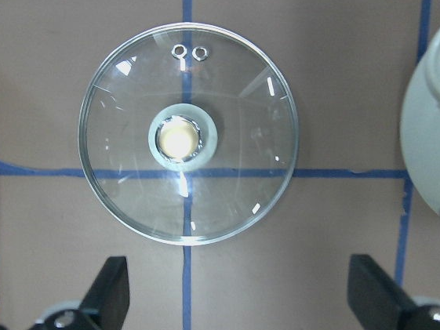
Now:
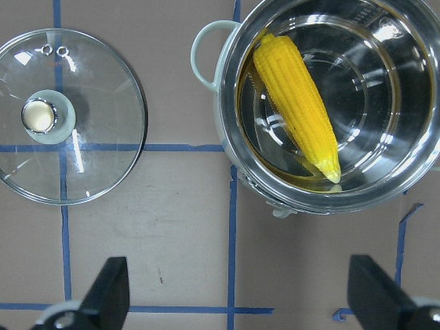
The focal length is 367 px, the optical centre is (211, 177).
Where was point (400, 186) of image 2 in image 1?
out of view
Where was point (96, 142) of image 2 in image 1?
[231, 166]
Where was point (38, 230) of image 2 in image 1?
[156, 272]
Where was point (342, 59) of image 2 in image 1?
out of view
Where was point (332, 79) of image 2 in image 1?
out of view
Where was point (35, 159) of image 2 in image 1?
[155, 187]
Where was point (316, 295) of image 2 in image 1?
out of view
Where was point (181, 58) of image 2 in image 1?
[347, 59]
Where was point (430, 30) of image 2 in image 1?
out of view
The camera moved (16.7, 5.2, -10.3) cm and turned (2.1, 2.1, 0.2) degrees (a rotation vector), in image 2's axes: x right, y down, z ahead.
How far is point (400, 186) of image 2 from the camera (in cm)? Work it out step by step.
Same point in image 1: out of view, so can't triangulate
Estimated depth ≈ 37.0 cm
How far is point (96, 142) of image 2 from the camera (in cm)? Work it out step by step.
Same point in image 1: (231, 166)
Lens distortion: small
Without the rotation = (231, 166) rotated by (-2.1, -2.1, -0.2) degrees = (218, 179)
Shift in x = 218 − 96 = 122 px
Pixels from centre = 218 − 211 = 7 px
Depth = (focal length × move right − pixels from centre × move ahead) ÷ shift = (367 × 16.7 − 7 × (-10.3)) ÷ 122 = (6128.9 − (-72.1)) ÷ 122 = 6201 ÷ 122 = 50.8 cm
